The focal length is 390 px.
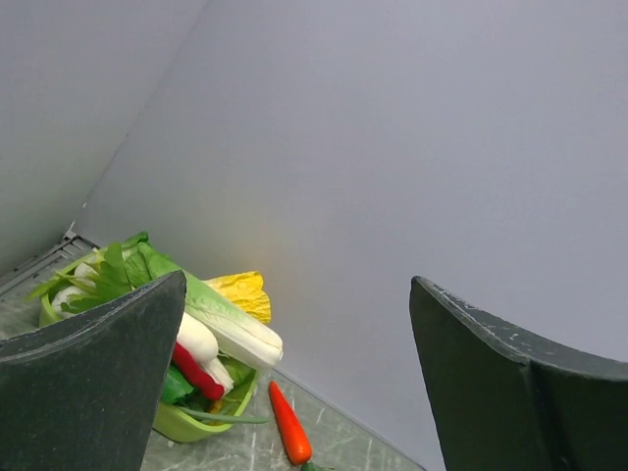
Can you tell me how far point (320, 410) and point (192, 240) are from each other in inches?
18.87

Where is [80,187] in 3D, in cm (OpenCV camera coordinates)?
(-40.9, -8.8, 67.2)

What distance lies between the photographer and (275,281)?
0.807m

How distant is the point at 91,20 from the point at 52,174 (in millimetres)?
246

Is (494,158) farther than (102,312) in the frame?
Yes

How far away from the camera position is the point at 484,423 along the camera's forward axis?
0.084m

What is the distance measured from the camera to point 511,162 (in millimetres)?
691

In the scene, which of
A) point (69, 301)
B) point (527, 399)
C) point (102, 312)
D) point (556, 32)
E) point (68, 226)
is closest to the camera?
point (527, 399)

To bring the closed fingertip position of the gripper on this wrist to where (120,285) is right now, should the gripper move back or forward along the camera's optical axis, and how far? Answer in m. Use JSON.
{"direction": "forward", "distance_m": 0.353}

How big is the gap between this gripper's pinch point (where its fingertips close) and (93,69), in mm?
457

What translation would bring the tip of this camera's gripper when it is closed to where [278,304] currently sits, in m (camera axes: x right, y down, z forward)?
(-0.068, 0.126, 0.679)

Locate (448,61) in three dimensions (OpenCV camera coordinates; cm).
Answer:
(22.5, -29.2, 63.1)

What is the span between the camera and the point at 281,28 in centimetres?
62.6

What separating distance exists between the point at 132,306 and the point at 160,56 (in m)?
0.610

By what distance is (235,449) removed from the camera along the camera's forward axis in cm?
64.9

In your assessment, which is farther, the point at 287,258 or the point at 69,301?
the point at 287,258

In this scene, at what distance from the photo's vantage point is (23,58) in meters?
0.343

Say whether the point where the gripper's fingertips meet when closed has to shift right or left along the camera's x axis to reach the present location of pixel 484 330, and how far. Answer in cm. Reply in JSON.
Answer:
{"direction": "right", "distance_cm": 4.7}

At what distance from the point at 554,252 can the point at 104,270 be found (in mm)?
795

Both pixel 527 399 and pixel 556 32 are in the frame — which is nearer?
pixel 527 399

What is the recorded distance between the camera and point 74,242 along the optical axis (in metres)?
0.770

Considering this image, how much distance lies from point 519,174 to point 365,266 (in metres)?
0.334

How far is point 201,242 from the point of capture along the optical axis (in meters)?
0.780

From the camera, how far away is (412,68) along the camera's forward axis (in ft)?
2.093

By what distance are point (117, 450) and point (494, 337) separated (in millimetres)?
98

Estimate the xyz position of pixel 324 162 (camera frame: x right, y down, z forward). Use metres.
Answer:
(0.021, -0.139, 0.709)

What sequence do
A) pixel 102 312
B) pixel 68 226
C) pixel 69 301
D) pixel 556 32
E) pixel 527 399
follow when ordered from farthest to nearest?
pixel 68 226, pixel 556 32, pixel 69 301, pixel 102 312, pixel 527 399
